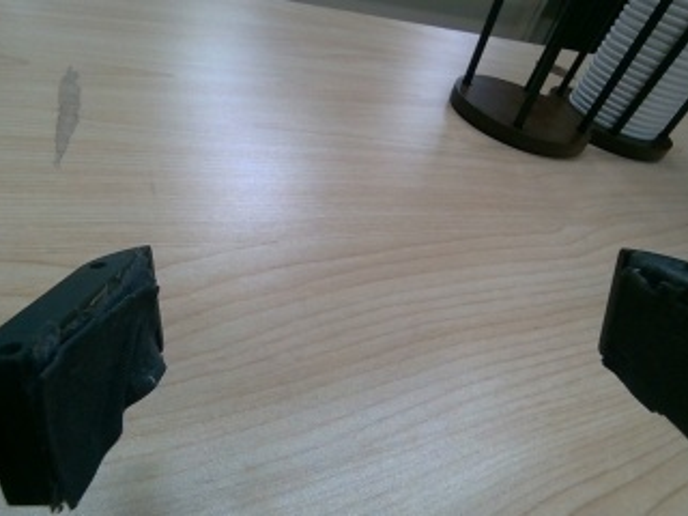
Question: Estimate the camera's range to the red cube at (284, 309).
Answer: no red cube in view

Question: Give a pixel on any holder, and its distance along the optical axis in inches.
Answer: (523, 106), 12.8in

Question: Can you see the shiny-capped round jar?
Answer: no

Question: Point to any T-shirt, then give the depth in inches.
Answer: not visible

